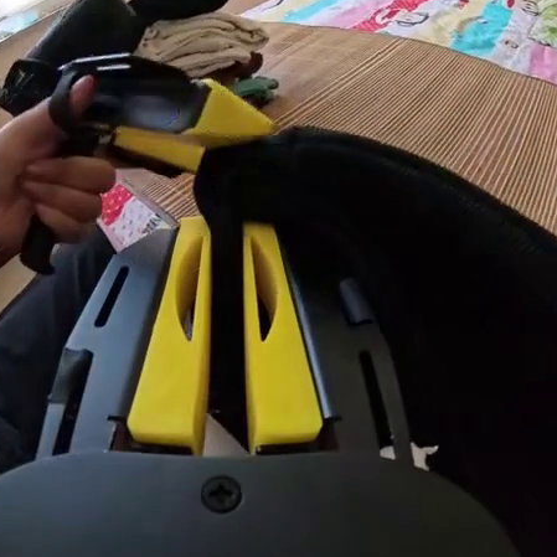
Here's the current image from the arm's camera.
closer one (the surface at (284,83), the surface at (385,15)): The surface at (284,83)
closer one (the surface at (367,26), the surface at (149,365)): The surface at (149,365)
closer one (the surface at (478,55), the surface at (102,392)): The surface at (102,392)
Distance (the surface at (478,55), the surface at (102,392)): 43 in
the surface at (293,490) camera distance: 2 in
